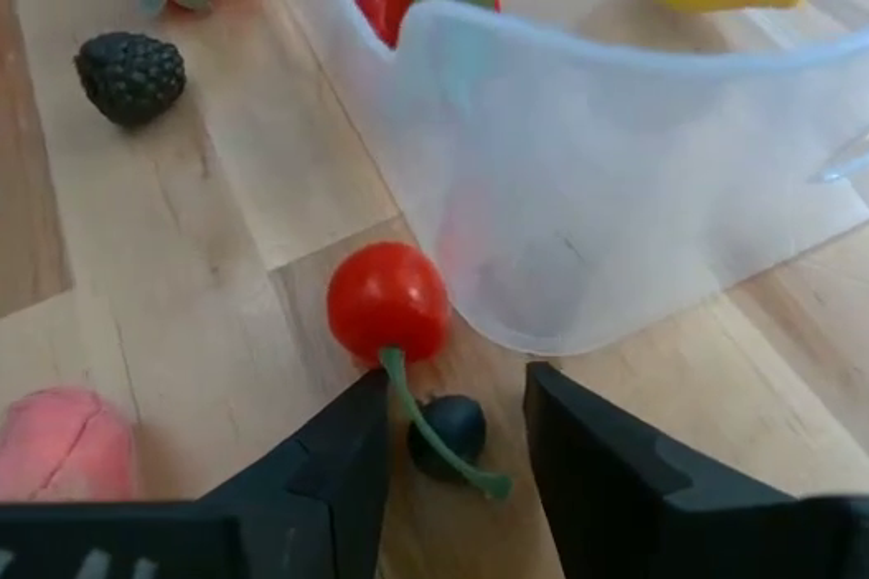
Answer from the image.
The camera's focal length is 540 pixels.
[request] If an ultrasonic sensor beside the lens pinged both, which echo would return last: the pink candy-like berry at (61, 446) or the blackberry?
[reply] the blackberry
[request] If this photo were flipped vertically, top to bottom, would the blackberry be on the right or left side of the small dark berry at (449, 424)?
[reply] left
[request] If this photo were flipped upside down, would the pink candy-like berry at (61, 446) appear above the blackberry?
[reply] yes
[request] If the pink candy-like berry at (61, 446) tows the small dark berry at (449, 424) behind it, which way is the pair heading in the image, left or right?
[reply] left
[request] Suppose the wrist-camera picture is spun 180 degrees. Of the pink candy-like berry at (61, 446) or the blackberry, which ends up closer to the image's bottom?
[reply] the blackberry
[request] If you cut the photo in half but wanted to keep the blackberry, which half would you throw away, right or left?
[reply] right
